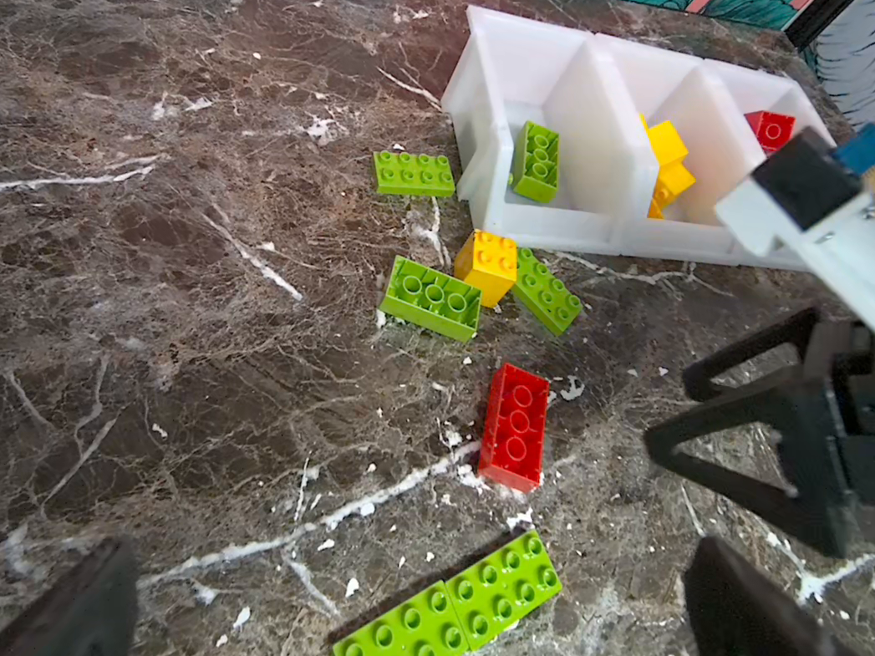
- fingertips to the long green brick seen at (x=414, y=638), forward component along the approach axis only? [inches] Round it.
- 4in
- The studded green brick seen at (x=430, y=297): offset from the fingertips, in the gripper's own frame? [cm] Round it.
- right: 2cm, down: 11cm, forward: 26cm
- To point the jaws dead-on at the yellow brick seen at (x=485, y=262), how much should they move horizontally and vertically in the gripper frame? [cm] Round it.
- right: 6cm, down: 9cm
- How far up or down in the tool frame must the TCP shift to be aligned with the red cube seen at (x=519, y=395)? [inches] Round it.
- down: 6in
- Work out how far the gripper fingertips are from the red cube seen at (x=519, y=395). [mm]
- 277mm
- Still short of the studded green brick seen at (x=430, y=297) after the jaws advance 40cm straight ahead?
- no
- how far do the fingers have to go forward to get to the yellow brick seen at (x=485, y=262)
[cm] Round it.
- 27cm
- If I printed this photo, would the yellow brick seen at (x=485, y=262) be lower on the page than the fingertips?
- no
